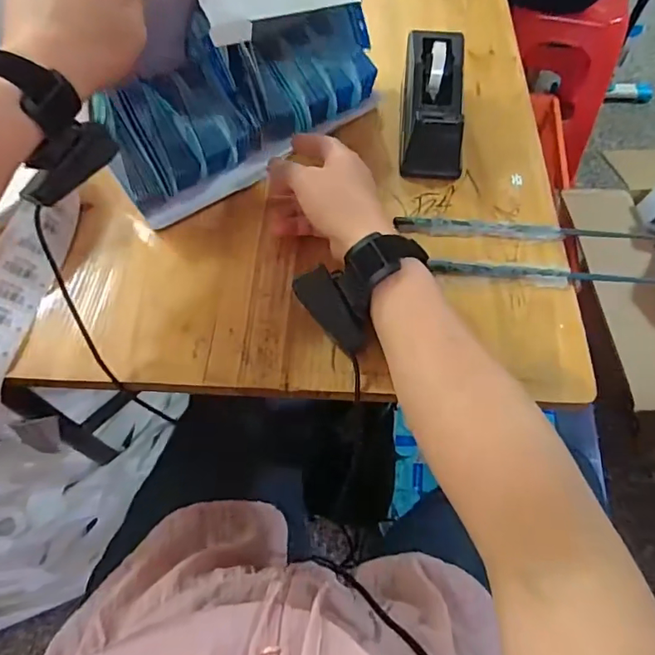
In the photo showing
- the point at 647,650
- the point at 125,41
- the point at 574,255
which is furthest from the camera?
the point at 574,255

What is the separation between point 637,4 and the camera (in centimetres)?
136.0

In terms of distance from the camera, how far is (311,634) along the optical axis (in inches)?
11.74

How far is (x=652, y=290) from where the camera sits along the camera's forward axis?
0.957 m

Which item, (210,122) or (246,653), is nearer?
(246,653)

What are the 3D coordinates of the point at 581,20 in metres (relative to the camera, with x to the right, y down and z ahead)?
(0.625, -0.757, 1.148)

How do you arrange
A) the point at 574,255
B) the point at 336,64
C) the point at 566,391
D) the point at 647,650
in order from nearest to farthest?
the point at 647,650 → the point at 566,391 → the point at 336,64 → the point at 574,255

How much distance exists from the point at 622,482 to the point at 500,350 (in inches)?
33.34

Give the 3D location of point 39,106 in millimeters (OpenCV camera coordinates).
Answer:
(-171, -133, 300)

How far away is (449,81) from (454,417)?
33.2 cm

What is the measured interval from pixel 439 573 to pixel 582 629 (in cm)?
24.2

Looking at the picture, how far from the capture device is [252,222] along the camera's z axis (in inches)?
18.32

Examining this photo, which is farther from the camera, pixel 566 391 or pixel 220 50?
pixel 220 50

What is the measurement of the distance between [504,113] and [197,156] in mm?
332

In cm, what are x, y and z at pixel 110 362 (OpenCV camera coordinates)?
(-16.1, 2.4, 38.9)

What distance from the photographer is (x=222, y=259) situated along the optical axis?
447mm

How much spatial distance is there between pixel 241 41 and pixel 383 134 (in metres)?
0.167

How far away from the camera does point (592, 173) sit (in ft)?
4.911

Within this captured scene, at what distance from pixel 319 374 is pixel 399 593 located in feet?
0.813

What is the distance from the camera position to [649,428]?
1010 millimetres

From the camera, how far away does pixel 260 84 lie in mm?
437

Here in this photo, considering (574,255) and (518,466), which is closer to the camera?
(518,466)

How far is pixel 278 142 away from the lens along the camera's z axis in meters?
0.484
